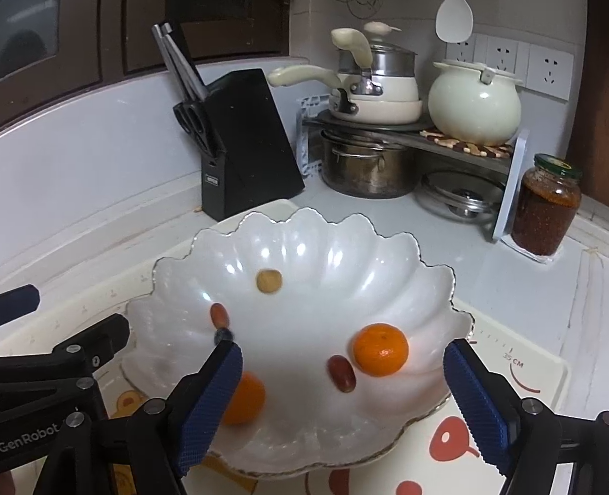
Which is further off, pixel column 235, row 372 or pixel column 98, row 191? Pixel column 98, row 191
Between pixel column 552, row 164 and pixel column 311, row 457, which is further from where the shot was taken? Pixel column 552, row 164
Of pixel column 368, row 253 and pixel column 178, row 253, which has the smaller depth? Pixel column 368, row 253
Camera-to-pixel column 432, row 468 range (cm)? 17.2 cm
